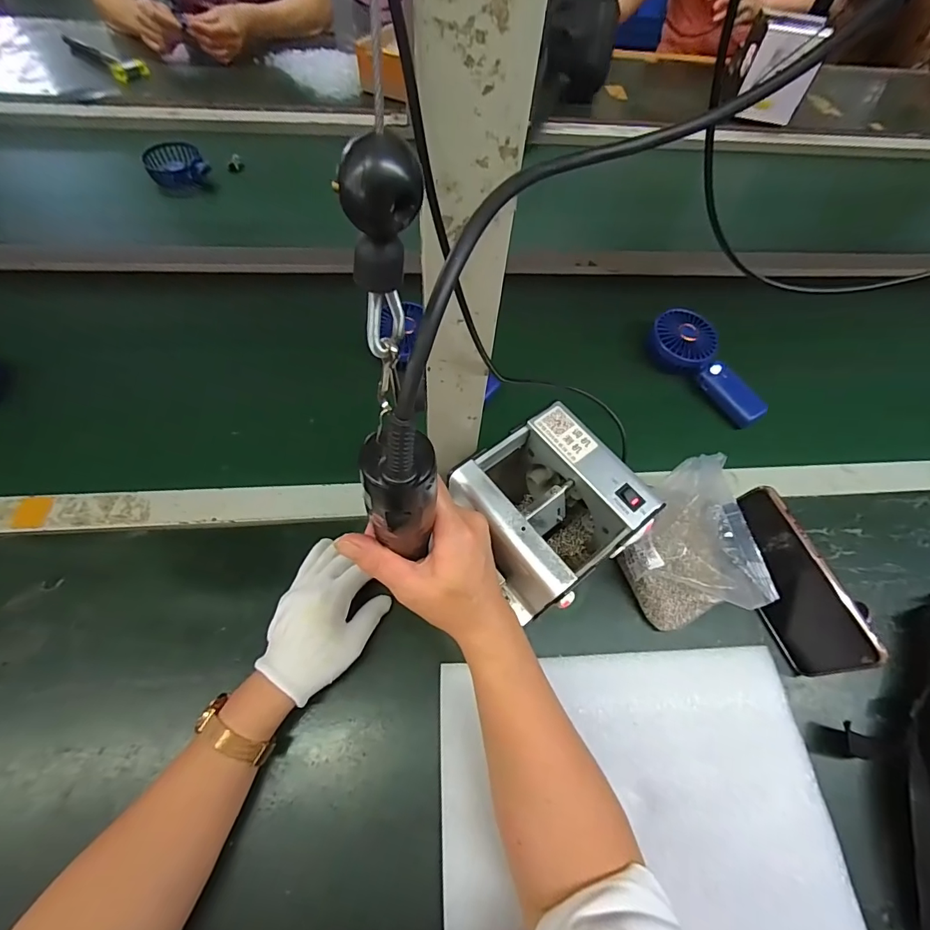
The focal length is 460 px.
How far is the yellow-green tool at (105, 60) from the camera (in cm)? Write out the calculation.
Edges: (62, 40), (149, 70)
Actual size across the view: about 18.0 cm
Size in pixels = sqrt((149 - 62)^2 + (70 - 40)^2) = 92 px
Distance from the camera = focal length * actual size / size in pixels = 460 * 18.0 / 92 = 90.0 cm
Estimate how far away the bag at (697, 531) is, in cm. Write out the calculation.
Edges: (692, 456), (751, 610)
Actual size across the view: about 15.7 cm
Size in pixels = sqrt((751 - 692)^2 + (610 - 456)^2) = 165 px
Distance from the camera = focal length * actual size / size in pixels = 460 * 15.7 / 165 = 43.8 cm
